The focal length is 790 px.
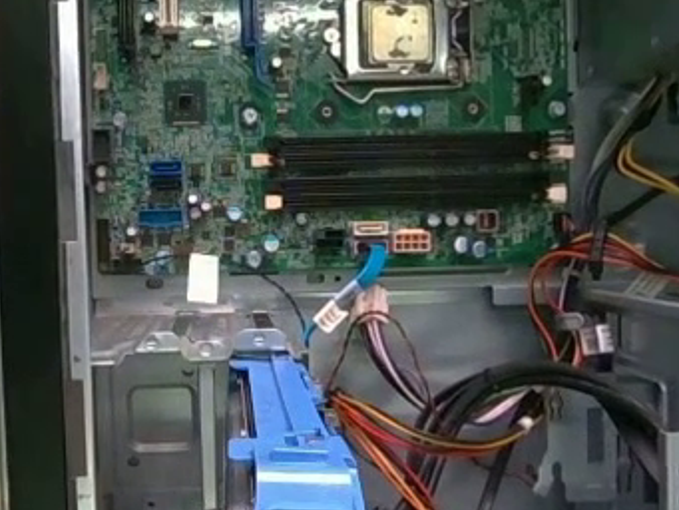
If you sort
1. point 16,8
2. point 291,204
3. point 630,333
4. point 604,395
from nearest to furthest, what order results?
1. point 16,8
2. point 604,395
3. point 630,333
4. point 291,204

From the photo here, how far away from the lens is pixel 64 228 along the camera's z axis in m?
0.239

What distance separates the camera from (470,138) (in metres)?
0.409

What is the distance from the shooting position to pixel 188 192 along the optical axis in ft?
1.287

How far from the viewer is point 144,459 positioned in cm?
40.8

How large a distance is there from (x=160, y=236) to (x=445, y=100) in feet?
0.526

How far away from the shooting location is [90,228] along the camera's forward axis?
15.19 inches

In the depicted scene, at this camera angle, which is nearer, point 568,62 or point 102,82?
point 102,82

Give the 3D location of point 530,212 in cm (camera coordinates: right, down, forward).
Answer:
(9.7, -2.2, 41.9)

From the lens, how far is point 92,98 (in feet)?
1.259

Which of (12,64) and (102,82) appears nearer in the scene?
(12,64)

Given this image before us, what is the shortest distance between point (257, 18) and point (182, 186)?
0.092m

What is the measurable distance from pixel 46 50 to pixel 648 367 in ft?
0.902

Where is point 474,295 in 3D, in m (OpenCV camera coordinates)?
(0.070, 0.021, 0.428)

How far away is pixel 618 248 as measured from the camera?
0.387m

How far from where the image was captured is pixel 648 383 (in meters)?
0.352

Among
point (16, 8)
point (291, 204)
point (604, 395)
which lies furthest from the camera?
point (291, 204)

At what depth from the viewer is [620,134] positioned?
41.0 cm

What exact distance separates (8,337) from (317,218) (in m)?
0.196

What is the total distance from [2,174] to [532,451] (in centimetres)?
31.9

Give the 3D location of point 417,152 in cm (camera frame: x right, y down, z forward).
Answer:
(3.8, -5.2, 40.5)

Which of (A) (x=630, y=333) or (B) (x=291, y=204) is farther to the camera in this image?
(B) (x=291, y=204)

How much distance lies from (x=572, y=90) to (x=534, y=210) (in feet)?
0.221
